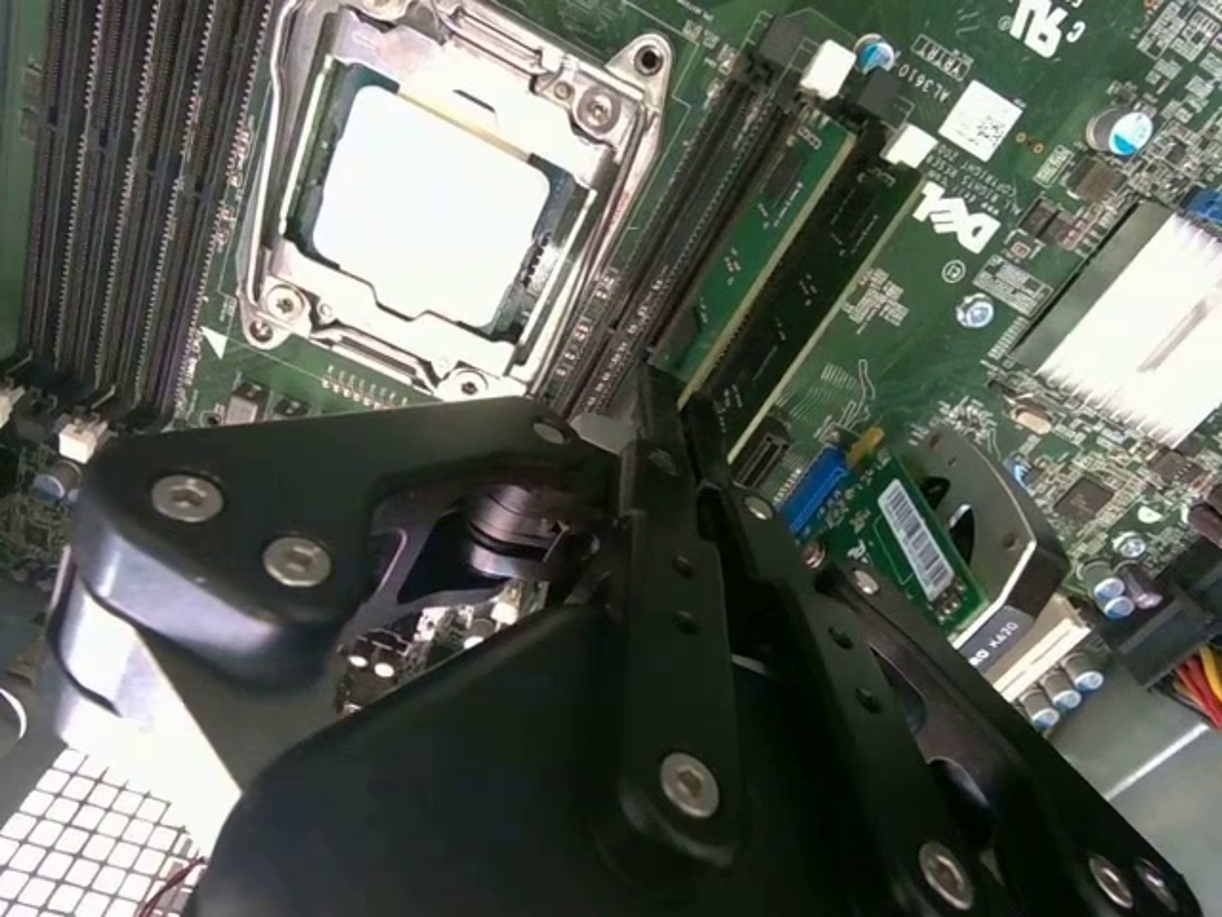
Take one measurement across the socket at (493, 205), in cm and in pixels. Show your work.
Real size ≈ 7.6 cm
Edges: (276, 172), (624, 225)
Size in the image = sqrt((624 - 276)^2 + (225 - 172)^2) = 352 px
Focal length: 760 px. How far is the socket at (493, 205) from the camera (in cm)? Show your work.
Distance = focal length * real size / size in the image = 760 * 7.6 / 352 = 16.4 cm
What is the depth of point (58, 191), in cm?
16.5
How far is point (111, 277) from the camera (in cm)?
17.7
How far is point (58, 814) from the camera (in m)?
0.186
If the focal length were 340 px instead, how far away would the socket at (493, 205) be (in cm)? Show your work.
Distance = focal length * real size / size in the image = 340 * 7.6 / 352 = 7.3 cm
